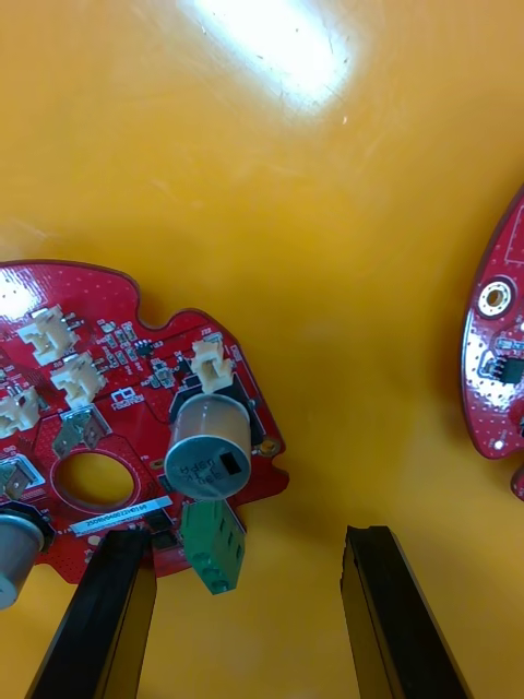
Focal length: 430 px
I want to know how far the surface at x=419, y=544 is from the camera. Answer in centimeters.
About 11.2cm

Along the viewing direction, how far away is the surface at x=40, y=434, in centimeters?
About 9.5cm

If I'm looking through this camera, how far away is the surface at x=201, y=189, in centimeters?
About 8.8cm

